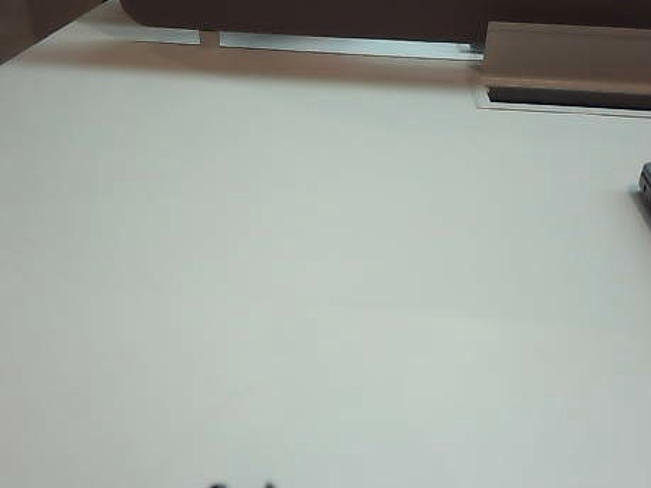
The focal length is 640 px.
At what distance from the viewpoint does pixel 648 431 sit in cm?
29.1

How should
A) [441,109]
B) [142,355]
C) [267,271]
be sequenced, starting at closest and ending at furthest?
[142,355]
[267,271]
[441,109]

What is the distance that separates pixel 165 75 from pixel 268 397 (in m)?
0.477

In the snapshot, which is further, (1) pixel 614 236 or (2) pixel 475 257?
(1) pixel 614 236

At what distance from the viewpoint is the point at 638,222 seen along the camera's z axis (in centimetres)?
45.0

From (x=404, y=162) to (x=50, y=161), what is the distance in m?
0.281

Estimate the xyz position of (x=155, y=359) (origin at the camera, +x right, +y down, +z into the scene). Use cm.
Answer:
(-8.5, 5.8, 31.9)

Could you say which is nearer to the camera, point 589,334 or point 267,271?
point 589,334

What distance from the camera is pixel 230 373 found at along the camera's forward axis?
1.024 ft

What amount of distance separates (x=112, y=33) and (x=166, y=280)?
55.4 cm

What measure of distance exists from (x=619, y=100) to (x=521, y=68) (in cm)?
10.6

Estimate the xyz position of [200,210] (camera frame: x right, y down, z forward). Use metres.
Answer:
(-0.087, -0.023, 0.445)

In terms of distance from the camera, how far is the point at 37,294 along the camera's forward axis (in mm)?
361

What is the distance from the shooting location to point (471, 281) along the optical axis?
1.259ft

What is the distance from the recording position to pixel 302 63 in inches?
28.81

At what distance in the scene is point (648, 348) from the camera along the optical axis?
1.112 ft

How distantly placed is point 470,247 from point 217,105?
31.1cm

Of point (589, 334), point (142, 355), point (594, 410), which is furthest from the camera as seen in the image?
point (589, 334)

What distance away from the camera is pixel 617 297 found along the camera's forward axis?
37.6cm

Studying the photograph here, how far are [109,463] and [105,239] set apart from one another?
0.593 feet

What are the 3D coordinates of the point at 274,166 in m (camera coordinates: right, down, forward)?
(-0.040, -0.061, 0.508)

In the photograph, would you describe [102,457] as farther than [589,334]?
No

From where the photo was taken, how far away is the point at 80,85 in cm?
64.8
